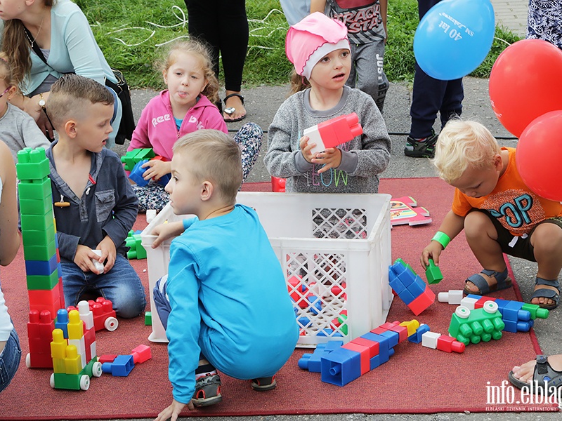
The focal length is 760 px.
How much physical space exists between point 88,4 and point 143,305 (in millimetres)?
6010

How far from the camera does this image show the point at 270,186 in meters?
4.40

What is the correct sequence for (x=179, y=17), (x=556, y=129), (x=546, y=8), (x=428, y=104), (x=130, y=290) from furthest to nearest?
1. (x=179, y=17)
2. (x=428, y=104)
3. (x=546, y=8)
4. (x=130, y=290)
5. (x=556, y=129)

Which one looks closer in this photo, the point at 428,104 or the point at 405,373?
the point at 405,373

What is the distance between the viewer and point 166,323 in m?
2.50

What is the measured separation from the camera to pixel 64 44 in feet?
14.2

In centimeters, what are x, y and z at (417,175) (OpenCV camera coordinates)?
(81, -21, 453)

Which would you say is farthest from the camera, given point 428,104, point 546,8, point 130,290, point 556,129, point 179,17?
point 179,17

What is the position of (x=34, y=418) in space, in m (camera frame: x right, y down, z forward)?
(-0.77, 0.65, 2.38)

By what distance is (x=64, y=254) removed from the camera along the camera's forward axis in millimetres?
3078

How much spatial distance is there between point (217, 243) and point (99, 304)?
2.85 feet

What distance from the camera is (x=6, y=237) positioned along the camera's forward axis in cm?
236

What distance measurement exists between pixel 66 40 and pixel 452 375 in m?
2.93

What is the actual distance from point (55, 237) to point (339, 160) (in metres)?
1.12

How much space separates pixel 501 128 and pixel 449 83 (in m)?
0.65

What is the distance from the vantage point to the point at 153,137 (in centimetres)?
413

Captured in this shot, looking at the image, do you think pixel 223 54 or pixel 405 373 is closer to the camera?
pixel 405 373

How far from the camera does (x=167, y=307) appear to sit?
252 cm

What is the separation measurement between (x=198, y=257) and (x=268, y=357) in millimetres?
390

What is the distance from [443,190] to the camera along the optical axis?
4.28m

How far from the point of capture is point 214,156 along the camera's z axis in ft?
7.80

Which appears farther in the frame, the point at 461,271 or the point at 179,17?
the point at 179,17

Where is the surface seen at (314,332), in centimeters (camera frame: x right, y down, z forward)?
(12, 45, 279)
